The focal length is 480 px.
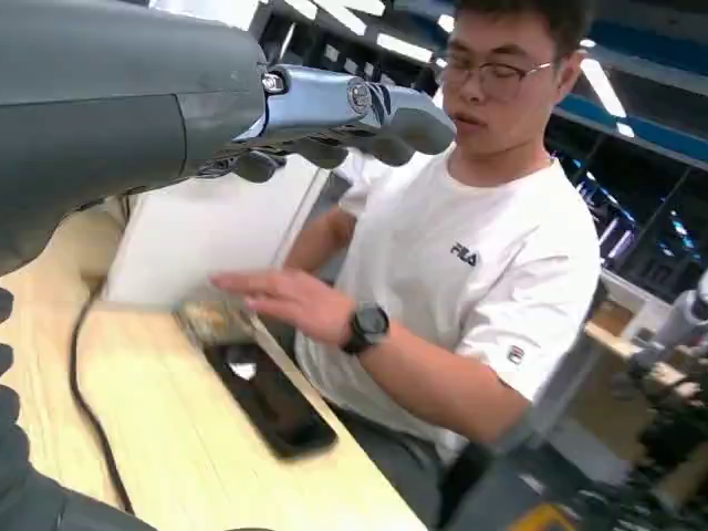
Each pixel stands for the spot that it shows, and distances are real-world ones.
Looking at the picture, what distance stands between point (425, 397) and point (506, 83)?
38.9 cm

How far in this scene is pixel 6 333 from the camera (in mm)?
376

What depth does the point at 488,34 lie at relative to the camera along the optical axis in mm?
570

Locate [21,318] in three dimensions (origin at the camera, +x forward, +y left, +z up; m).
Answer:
(0.401, 0.292, -0.046)

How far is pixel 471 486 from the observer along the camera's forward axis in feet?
2.590

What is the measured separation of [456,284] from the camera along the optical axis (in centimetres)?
66.3

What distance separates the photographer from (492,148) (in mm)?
650

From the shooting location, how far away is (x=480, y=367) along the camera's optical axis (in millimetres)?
573

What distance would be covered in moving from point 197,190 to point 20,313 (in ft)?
0.630

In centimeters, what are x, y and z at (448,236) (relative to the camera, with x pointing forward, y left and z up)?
(68.0, -13.1, 4.1)

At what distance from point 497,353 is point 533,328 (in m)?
0.055

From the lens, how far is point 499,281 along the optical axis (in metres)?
0.639

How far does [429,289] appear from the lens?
682mm

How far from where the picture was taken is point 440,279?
2.212 ft

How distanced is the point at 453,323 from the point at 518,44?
35.6 centimetres

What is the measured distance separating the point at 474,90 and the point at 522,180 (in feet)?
0.472

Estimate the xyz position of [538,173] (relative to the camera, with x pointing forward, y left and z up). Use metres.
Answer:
(0.670, -0.251, 0.127)

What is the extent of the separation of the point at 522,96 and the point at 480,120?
5.5 cm
